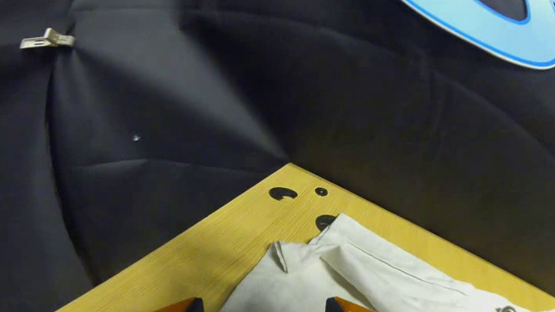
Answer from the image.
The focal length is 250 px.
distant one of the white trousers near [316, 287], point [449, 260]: point [449, 260]
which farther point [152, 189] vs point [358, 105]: point [152, 189]
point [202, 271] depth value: 0.220m
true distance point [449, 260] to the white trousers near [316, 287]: 0.283m
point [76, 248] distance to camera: 0.428m
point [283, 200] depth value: 0.381m
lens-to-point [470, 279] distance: 0.279m
